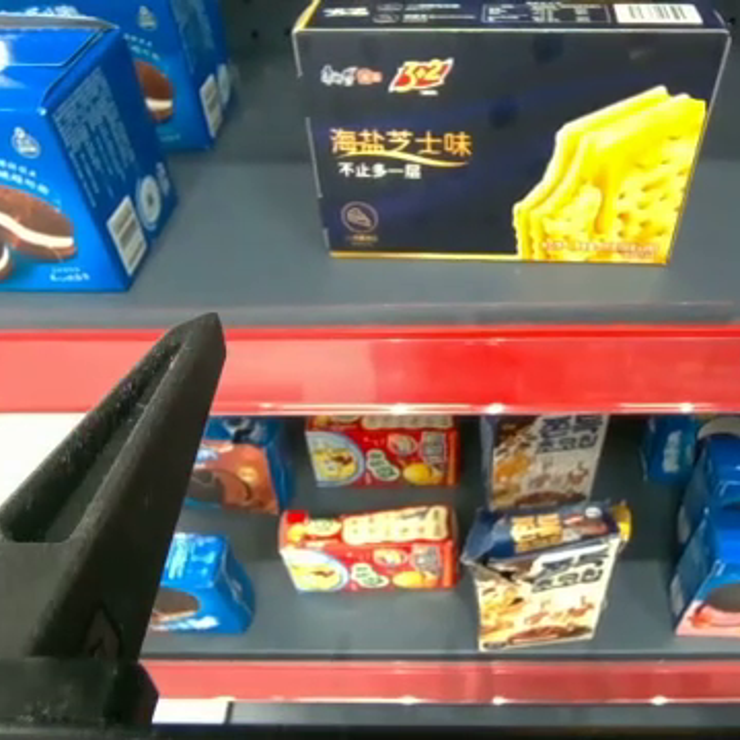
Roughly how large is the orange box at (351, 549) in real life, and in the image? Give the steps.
Actual size ~ 15.2 cm
Opposite edges: (282, 552), (453, 545)
Size in the image = sqrt((453 - 282)**2 + (552 - 545)**2) = 171 px
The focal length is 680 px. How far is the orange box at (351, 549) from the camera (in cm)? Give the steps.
Depth = focal length * actual size / size in the image = 680 * 15.2 / 171 = 60.4 cm
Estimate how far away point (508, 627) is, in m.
0.585
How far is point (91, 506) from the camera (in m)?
0.083
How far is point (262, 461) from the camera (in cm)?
67.3
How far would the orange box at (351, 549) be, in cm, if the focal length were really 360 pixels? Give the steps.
Depth = focal length * actual size / size in the image = 360 * 15.2 / 171 = 32.0 cm
